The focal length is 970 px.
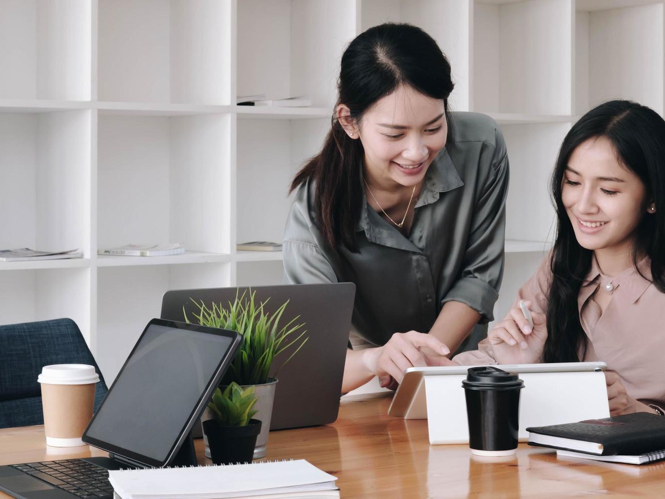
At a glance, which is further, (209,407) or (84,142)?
(84,142)

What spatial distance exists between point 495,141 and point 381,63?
15.8 inches

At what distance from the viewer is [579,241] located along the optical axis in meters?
1.77

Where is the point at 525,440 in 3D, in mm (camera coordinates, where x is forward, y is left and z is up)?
(1337, -264, -262)

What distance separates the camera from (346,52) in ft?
6.32

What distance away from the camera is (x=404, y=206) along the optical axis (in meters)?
2.07

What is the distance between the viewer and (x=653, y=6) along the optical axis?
364 cm

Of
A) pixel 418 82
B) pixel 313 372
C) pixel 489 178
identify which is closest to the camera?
pixel 313 372

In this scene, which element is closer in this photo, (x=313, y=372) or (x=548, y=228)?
(x=313, y=372)

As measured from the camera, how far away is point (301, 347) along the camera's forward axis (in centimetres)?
143

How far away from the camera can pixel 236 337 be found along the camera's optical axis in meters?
1.13

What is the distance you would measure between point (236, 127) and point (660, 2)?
1.66m

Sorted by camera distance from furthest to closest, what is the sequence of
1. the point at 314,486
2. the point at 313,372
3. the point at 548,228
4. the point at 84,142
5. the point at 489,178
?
the point at 548,228
the point at 84,142
the point at 489,178
the point at 313,372
the point at 314,486

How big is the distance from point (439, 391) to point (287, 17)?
2230mm

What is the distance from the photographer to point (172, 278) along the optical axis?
316 centimetres

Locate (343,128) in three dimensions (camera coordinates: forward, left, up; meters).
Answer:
(1.96, -0.02, 0.24)

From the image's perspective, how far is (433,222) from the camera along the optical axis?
2.04m

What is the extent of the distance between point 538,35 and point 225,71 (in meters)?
1.28

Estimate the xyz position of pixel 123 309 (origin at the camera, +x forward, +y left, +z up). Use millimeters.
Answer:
(3113, 672, -193)

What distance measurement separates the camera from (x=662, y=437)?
1224 millimetres

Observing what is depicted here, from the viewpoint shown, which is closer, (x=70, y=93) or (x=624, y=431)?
(x=624, y=431)

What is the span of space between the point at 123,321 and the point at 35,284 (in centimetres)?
30

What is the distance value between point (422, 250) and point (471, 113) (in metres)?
0.37
